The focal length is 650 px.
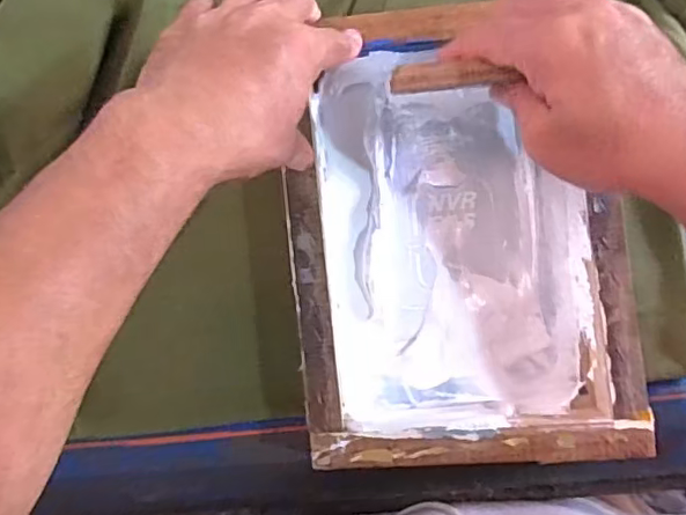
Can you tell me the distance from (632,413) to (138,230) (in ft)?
1.070

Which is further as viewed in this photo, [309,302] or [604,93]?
[309,302]

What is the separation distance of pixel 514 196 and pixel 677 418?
0.644 feet

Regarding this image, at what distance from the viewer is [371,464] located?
1.413 feet

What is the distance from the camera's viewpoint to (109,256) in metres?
0.280

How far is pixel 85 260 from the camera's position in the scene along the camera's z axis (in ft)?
0.898

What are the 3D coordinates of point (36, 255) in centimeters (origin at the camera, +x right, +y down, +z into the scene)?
(-12.7, -0.1, 26.7)

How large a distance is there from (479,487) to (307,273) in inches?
9.61

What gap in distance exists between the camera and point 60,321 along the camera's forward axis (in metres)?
0.266

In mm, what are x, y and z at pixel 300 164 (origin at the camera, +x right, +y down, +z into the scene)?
(-29, -63, 437)

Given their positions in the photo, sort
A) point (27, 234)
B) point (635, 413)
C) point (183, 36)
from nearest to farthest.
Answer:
point (27, 234)
point (183, 36)
point (635, 413)

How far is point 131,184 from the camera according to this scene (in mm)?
286

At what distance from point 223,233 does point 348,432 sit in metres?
0.167

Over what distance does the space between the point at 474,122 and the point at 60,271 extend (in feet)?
1.030

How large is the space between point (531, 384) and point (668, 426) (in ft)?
0.338

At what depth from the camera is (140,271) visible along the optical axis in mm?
294

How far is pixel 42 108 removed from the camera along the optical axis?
18.65 inches

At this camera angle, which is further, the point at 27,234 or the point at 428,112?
the point at 428,112

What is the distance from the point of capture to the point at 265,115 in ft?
1.086

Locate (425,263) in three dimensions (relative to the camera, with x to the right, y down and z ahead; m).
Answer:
(0.060, 0.004, 0.473)

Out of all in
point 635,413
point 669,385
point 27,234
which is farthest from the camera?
point 669,385

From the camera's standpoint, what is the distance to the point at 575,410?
1.491 feet

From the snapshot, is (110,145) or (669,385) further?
(669,385)
